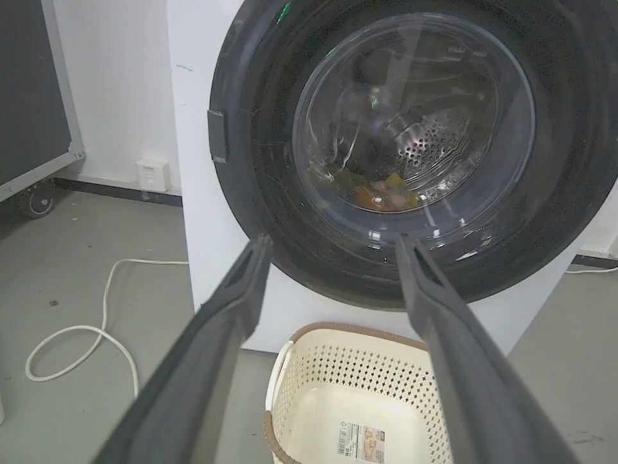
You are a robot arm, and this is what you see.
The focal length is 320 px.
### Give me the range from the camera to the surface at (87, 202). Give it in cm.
114.4 centimeters.

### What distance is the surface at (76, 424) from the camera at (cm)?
54.7 centimeters.

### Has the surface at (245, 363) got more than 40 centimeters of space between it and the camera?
Yes.

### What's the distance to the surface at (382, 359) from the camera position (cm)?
58.0 centimeters.

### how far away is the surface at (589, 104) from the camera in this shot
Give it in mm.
308 millimeters.

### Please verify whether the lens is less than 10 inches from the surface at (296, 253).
No.

